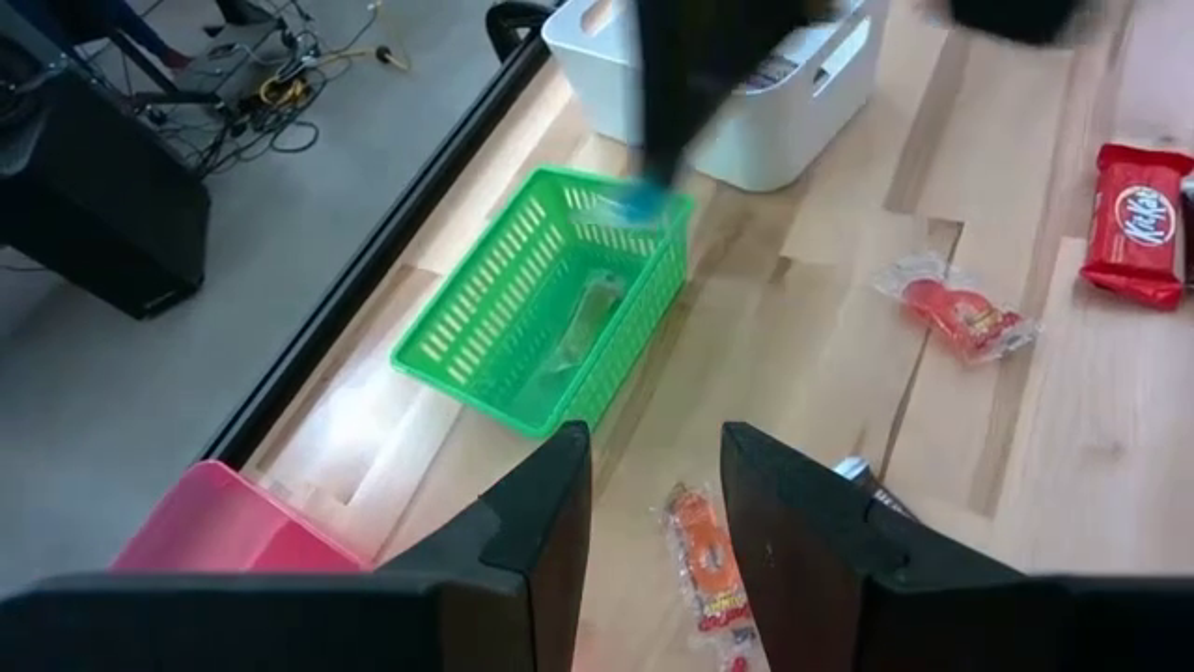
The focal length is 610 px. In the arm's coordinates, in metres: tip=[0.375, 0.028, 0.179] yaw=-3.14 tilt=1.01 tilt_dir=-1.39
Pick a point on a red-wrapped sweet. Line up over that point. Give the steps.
Red-wrapped sweet: at (1133, 267)
Going straight down, the gripper lands at: (749, 637)
Gap right in the image ~ 0.195 m
Gap up in the image ~ 0.140 m
Image right, in the arm's axes = (cos(yaw), sin(yaw)) = (cos(-3.14), sin(-3.14)) = (-1.000, -0.002)
Image up, in the arm's axes = (-sin(yaw), cos(yaw)) = (0.002, -1.000)
Move = gap right * image right + gap up * image up = 0.195 * (-1.000, -0.002) + 0.140 * (0.002, -1.000) = (-0.195, -0.140) m
New position = tip + move = (0.375, 0.028) + (-0.195, -0.140) = (0.180, -0.112) m
Length of the move = sqrt((-0.195)**2 + (-0.140)**2) = 0.240 m
Lined up to begin with (within 0.02 m)? 0.240 >= 0.02, so no
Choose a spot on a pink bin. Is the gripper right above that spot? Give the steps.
Pink bin: at (217, 529)
Going straight down, the gripper lands at: (749, 637)
Gap right in the image ~ -0.279 m
Gap up in the image ~ 0.062 m
Image right, in the arm's axes = (cos(yaw), sin(yaw)) = (cos(-3.14), sin(-3.14)) = (-1.000, -0.002)
Image up, in the arm's axes = (-sin(yaw), cos(yaw)) = (0.002, -1.000)
Move = gap right * image right + gap up * image up = -0.279 * (-1.000, -0.002) + 0.062 * (0.002, -1.000) = (0.279, -0.061) m
New position = tip + move = (0.375, 0.028) + (0.279, -0.061) = (0.654, -0.033) m
Length of the move = sqrt(0.279**2 + (-0.061)**2) = 0.286 m
Lined up (within 0.02 m)? 0.286 >= 0.02, so no
